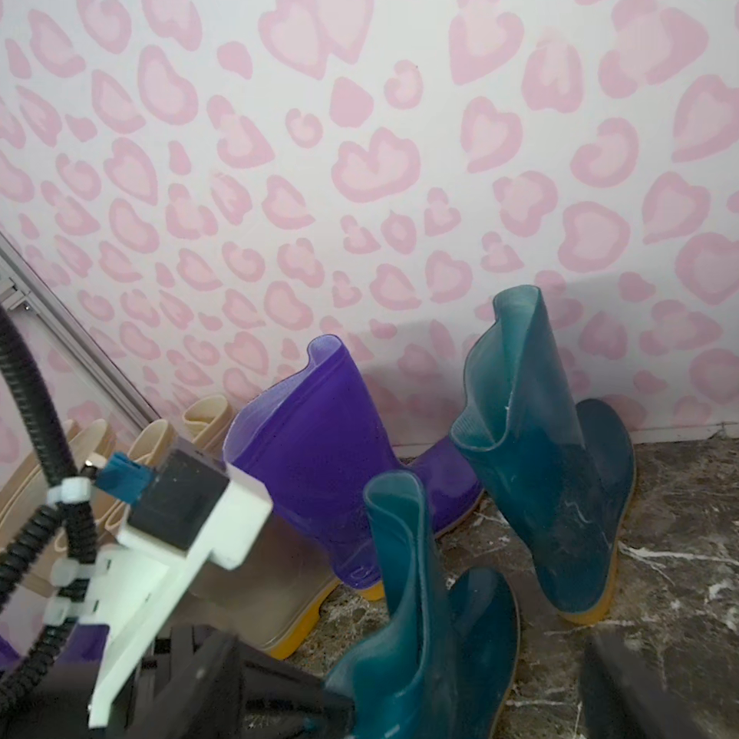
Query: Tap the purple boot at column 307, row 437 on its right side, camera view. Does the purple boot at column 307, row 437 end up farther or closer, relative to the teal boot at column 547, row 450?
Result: Farther
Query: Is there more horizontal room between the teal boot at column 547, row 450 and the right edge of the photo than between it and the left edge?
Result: No
